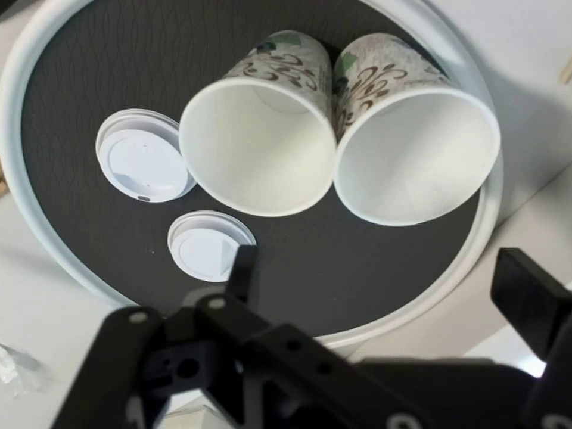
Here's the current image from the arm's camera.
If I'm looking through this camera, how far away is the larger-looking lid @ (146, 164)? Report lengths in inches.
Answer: Somewhere near 14.4 inches.
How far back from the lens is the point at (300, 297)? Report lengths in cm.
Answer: 47.9 centimetres or so.
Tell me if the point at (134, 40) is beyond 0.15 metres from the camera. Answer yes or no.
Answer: Yes.
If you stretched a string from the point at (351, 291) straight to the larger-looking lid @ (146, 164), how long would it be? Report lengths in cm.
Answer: Roughly 24.5 centimetres in a straight line.
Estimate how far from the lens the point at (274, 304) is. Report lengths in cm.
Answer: I'd estimate 48.9 centimetres.
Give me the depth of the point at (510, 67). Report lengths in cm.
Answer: The point at (510, 67) sits about 32.9 centimetres away.
